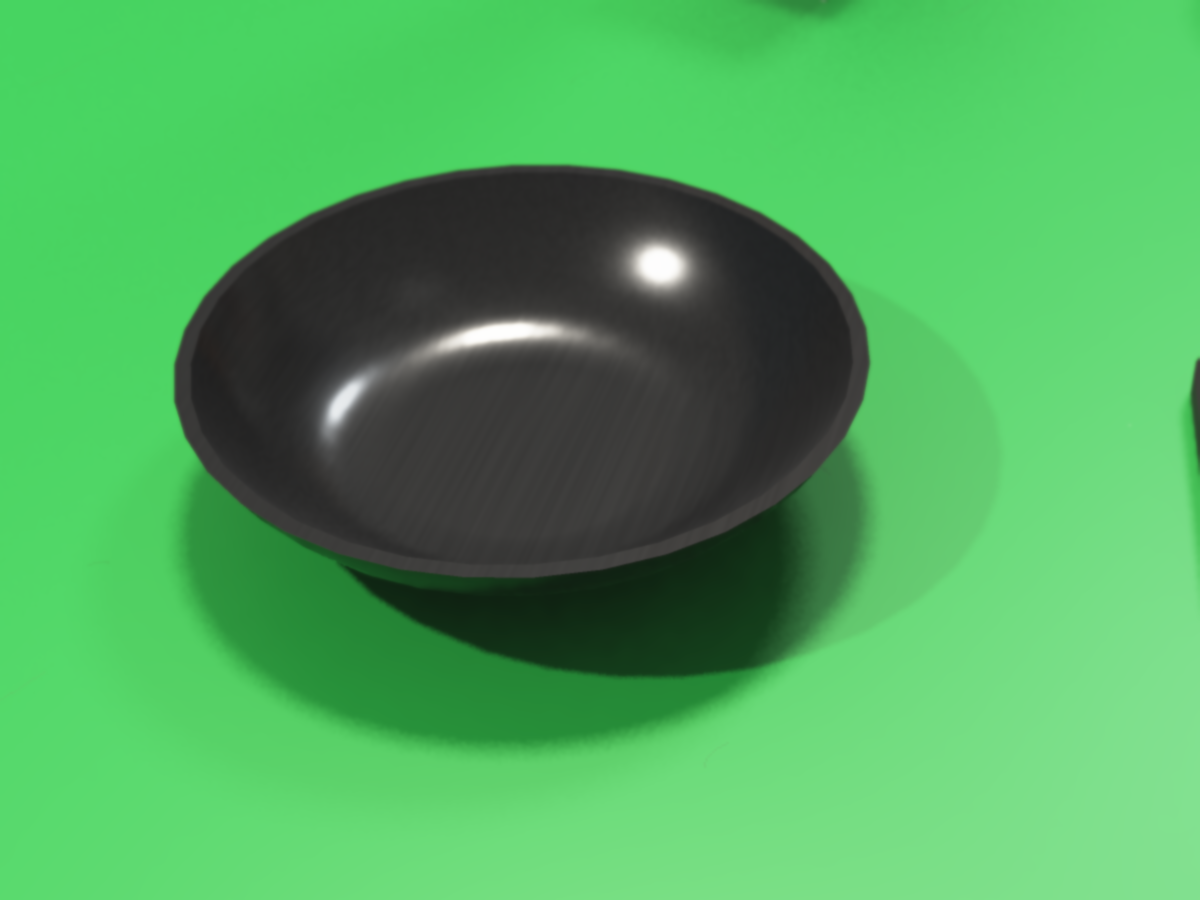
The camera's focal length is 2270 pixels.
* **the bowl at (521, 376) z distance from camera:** 0.43 m.
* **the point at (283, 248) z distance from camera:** 0.42 m.
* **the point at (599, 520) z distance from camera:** 0.39 m.
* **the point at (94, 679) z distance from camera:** 0.37 m.
